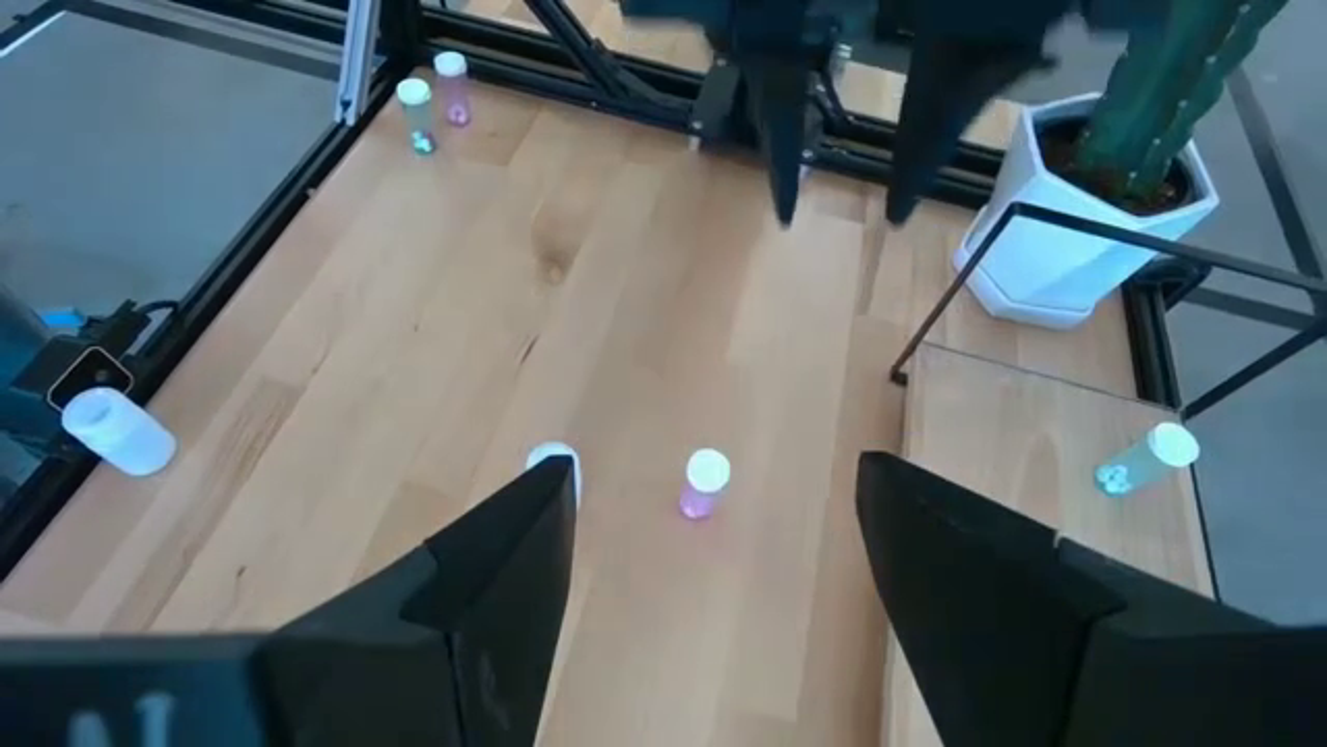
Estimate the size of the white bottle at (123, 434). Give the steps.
Actual size ≈ 6.5 cm
Edge pixels: (75, 398), (164, 465)
Size in the image = √((164 − 75)² + (465 − 398)²) = 111 px
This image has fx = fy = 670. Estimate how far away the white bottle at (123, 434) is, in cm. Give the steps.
Depth = focal length × actual size / size in the image = 670 × 6.5 / 111 = 39.2 cm
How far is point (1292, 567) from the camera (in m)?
1.39
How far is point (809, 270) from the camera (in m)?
0.59
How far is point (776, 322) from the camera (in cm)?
55.3
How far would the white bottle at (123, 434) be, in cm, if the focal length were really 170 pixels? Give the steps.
Depth = focal length × actual size / size in the image = 170 × 6.5 / 111 = 10.0 cm
